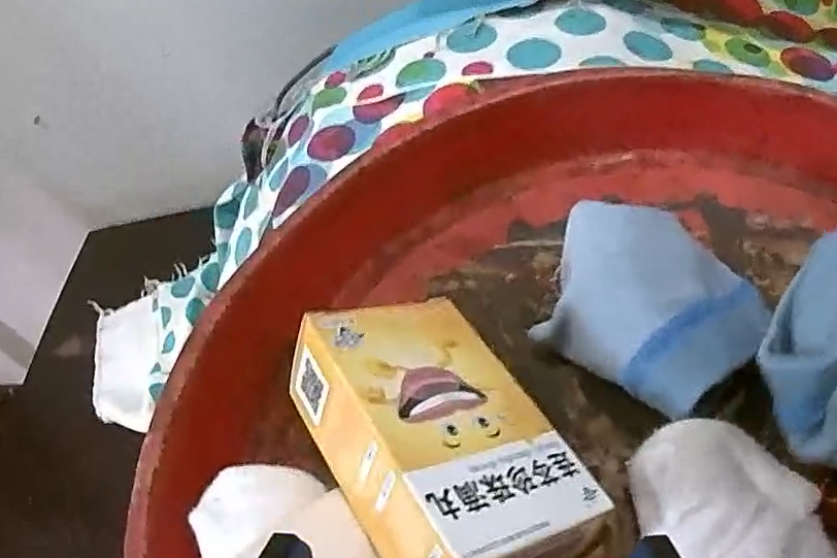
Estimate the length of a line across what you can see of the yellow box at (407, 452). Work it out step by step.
Actual size ≈ 5.6 cm
Endpoints: (342, 490), (522, 388)
Size in the image = √((522 − 342)² + (490 − 388)²) = 207 px
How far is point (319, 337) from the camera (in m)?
0.167
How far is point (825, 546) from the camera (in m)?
0.135
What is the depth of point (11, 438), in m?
0.447
